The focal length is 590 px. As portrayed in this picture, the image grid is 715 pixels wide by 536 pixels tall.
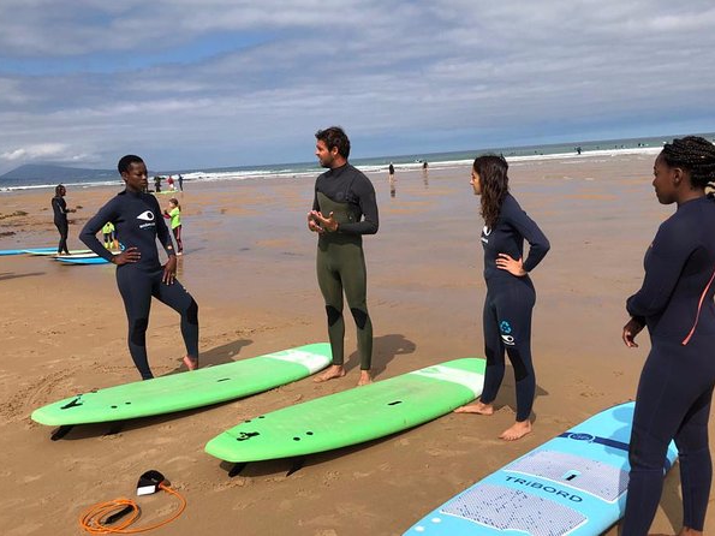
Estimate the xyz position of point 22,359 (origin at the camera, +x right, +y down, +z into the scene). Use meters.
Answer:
(-3.60, 0.99, 6.41)

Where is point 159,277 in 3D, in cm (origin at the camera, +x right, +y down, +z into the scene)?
(-176, 8, 528)

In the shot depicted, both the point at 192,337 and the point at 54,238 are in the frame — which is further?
the point at 54,238

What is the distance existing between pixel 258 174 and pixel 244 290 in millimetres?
72629

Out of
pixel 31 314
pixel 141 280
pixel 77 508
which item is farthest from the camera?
pixel 31 314

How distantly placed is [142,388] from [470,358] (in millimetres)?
2907

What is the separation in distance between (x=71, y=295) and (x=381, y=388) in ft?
23.0

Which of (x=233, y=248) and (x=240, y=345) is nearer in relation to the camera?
(x=240, y=345)

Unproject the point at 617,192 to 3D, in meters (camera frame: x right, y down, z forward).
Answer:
(9.04, -2.61, 20.38)

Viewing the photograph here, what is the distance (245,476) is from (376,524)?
0.99 m

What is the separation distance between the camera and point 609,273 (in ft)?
28.9

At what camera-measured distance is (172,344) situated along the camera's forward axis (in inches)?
270

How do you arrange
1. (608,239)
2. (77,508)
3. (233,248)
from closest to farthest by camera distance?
(77,508) < (608,239) < (233,248)

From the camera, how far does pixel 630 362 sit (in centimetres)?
541

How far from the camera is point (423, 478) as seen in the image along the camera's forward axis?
3.64 meters

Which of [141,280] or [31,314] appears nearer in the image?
[141,280]

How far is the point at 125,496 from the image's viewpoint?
3598 mm

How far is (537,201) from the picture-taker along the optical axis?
1988 cm

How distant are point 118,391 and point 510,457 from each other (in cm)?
313

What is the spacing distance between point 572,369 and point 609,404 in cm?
79

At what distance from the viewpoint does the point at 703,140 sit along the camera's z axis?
90.6 inches

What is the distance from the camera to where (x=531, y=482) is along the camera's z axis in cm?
319

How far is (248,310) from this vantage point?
27.1 ft
